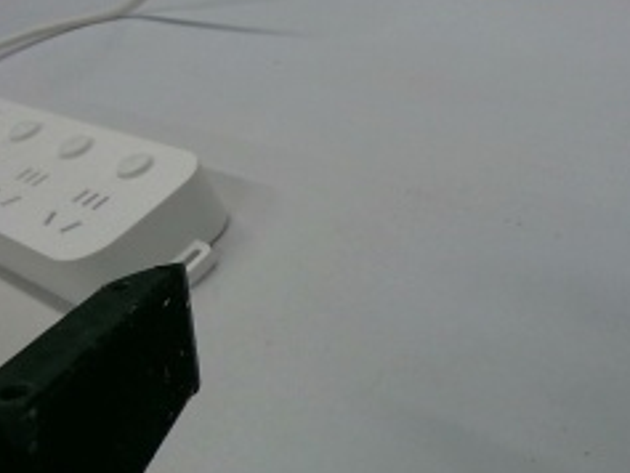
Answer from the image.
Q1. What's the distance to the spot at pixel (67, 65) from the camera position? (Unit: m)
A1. 0.444 m

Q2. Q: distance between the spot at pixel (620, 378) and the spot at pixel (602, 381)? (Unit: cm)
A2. 0.5 cm

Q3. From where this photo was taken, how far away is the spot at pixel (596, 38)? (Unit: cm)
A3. 30.1 cm

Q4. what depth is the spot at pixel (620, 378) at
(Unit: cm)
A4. 15.5 cm

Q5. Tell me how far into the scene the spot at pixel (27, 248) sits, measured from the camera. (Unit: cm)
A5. 22.7 cm

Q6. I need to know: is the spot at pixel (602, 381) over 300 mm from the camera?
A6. no

